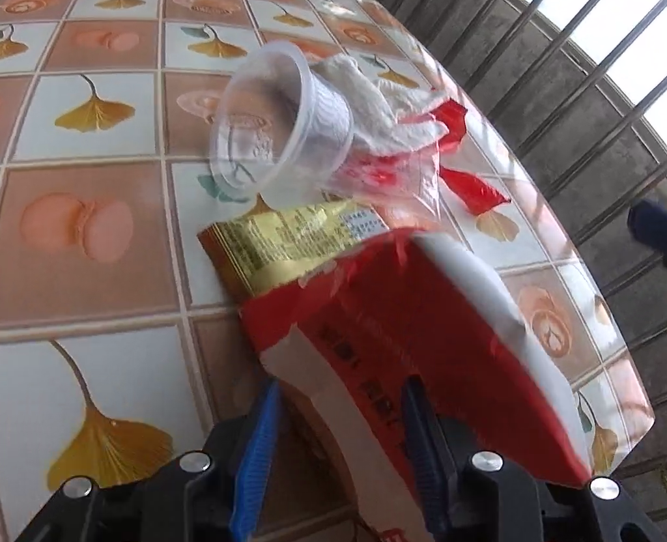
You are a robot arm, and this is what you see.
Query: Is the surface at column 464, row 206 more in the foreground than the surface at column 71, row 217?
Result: no
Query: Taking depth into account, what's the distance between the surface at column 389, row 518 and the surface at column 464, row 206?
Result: about 24.9 cm
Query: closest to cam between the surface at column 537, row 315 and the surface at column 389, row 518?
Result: the surface at column 389, row 518
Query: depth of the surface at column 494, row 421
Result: about 10.7 cm
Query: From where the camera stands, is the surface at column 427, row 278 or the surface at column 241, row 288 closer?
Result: the surface at column 427, row 278
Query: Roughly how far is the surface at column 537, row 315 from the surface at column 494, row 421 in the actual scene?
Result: about 19.5 cm
